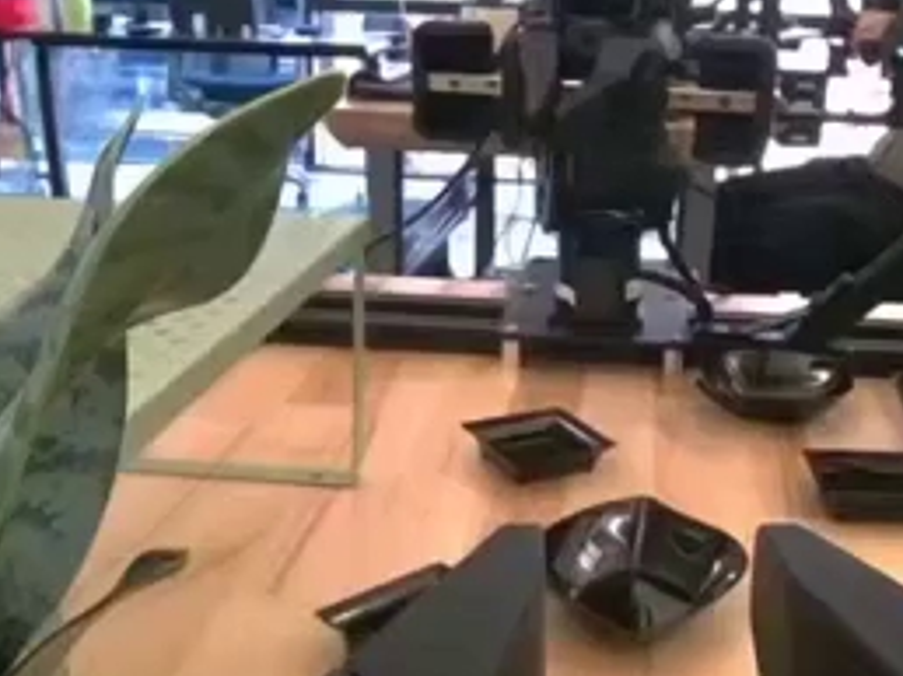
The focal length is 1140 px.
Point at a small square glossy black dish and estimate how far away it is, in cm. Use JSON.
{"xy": [540, 446], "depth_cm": 59.4}
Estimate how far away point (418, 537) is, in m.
0.52
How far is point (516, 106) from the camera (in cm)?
58.6
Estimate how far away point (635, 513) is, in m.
0.48
